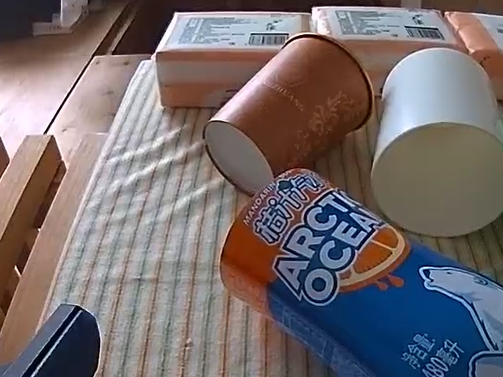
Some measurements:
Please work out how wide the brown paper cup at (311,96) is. 5.7 centimeters
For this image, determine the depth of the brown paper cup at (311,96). 28.4 centimeters
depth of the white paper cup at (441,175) 25.4 centimeters
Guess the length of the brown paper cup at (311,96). 10.4 centimeters
